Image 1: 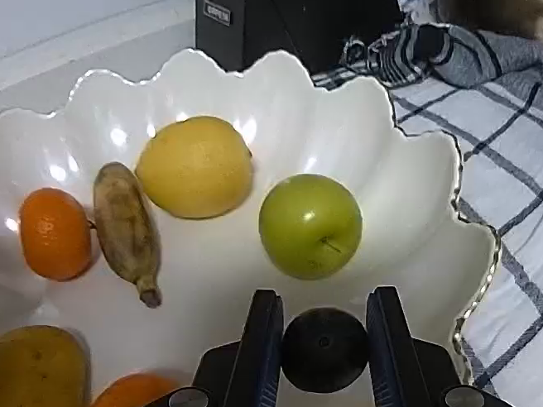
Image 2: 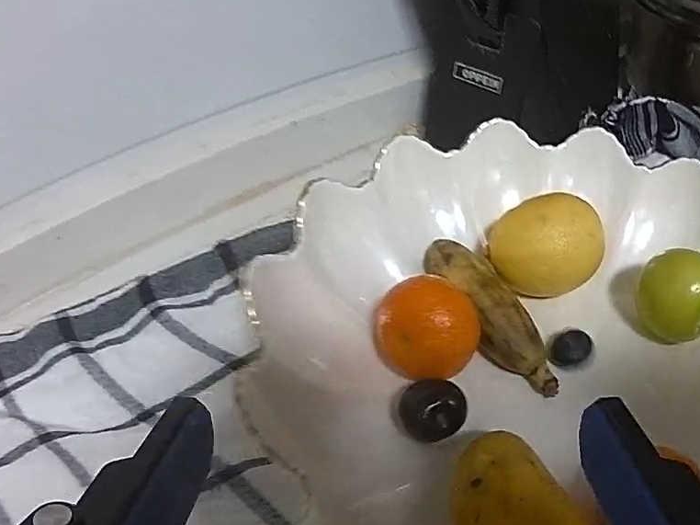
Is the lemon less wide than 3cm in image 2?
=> nope
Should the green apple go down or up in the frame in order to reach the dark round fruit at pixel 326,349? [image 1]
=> down
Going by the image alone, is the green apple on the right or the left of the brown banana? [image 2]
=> right
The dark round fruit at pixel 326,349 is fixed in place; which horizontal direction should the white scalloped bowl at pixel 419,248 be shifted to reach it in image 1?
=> left
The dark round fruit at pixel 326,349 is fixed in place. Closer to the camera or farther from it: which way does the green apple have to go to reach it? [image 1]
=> closer
